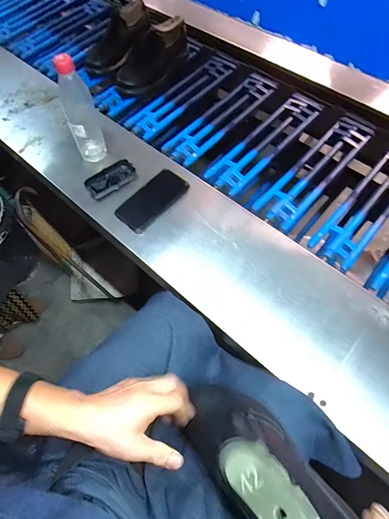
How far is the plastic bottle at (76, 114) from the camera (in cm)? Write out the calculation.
Edge pixels: (60, 53), (96, 162)
Actual size across the line of sight ≈ 23.5 cm
Size in pixels = √((96 − 60)² + (162 − 53)²) = 115 px
Focal length ≈ 310 px
Distance from the camera = focal length × actual size ÷ size in pixels = 310 × 23.5 ÷ 115 = 63.3 cm
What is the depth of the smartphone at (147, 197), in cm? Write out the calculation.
Edge pixels: (125, 224), (179, 176)
Actual size across the line of sight ≈ 15.3 cm
Size in pixels = √((179 − 125)² + (224 − 176)²) = 72 px
Distance from the camera = focal length × actual size ÷ size in pixels = 310 × 15.3 ÷ 72 = 65.9 cm
